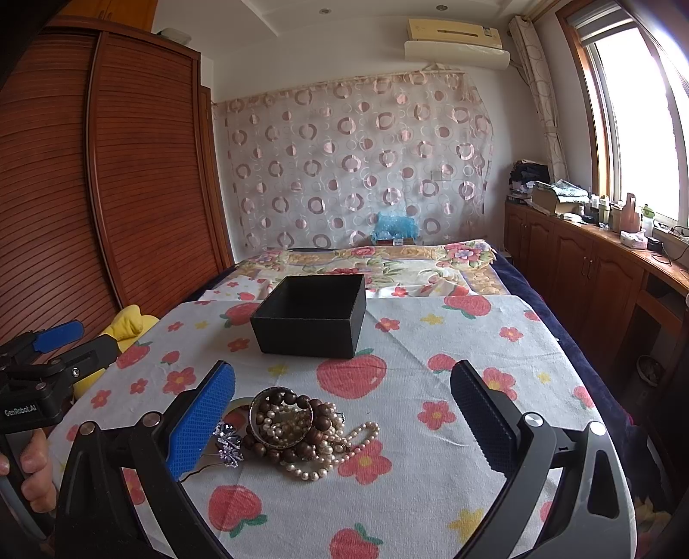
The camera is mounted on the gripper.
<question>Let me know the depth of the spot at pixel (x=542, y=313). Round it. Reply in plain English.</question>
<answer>Roughly 0.8 m.</answer>
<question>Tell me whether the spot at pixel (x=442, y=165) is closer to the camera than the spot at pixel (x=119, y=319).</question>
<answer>no</answer>
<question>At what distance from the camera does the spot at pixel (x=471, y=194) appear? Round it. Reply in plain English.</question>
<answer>I'd estimate 1.9 m.</answer>
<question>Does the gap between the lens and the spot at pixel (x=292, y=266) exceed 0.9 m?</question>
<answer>yes</answer>
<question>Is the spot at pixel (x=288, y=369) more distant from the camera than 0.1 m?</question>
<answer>yes</answer>
